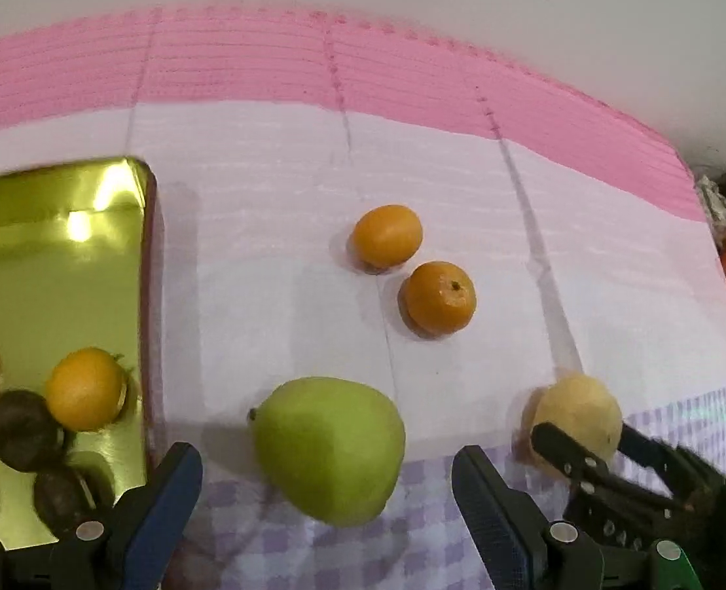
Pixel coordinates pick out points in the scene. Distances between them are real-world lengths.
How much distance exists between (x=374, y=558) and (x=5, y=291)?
271 mm

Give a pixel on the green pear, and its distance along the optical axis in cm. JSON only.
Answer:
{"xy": [330, 448], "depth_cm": 14.7}

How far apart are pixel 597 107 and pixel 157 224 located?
545 millimetres

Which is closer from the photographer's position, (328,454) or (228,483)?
(328,454)

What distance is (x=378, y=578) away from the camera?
0.18 m

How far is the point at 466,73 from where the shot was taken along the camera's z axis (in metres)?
0.37

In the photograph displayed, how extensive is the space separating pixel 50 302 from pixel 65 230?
0.05 meters

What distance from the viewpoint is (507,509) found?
0.260ft

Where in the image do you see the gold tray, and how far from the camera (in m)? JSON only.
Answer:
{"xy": [16, 264], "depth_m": 0.179}

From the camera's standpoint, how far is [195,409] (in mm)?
191

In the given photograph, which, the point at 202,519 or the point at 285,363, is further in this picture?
the point at 285,363

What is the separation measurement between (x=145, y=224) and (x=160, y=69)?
182mm

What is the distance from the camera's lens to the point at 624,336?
0.31 m

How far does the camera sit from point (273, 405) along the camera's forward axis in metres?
0.16

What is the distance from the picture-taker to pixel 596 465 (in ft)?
0.57

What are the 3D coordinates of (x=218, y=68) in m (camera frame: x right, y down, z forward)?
(-0.112, -0.190, 0.279)

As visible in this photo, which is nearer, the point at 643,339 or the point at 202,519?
the point at 202,519

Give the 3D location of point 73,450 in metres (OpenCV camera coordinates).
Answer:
(-0.151, 0.078, 0.159)

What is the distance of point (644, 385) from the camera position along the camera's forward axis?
0.31 metres
